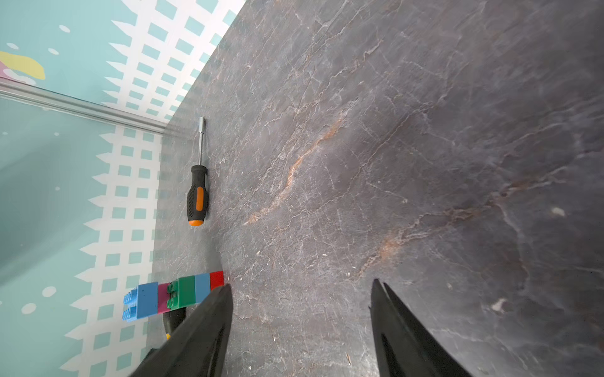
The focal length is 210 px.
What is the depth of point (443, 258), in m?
0.12
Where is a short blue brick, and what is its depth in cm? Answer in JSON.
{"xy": [202, 279], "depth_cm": 27.7}
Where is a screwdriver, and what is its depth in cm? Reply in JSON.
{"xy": [198, 195], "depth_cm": 35.0}
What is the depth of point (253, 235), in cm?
25.7
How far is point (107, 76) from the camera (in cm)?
52.2
